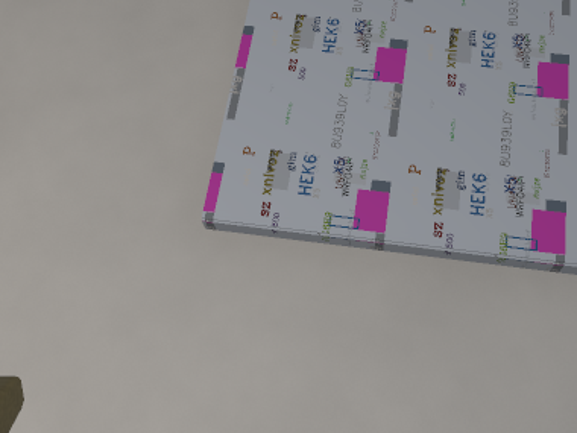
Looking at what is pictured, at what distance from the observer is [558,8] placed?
13.89 inches

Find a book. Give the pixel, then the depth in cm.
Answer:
(457, 125), 33.4 cm

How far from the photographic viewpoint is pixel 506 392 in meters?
0.299

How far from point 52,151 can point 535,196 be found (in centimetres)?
22.4

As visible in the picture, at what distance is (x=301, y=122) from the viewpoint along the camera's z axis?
13.42 inches

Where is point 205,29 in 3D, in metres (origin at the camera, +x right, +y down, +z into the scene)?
(-0.042, -0.095, 0.378)

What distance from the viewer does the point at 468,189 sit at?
322 mm

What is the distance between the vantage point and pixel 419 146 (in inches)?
13.04

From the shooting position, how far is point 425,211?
319 mm

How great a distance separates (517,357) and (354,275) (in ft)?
0.246

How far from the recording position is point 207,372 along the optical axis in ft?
1.024

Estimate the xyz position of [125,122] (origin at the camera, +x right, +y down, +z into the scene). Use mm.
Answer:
(-79, -46, 361)

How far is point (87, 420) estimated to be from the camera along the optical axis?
309 mm

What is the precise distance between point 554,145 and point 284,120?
0.399ft
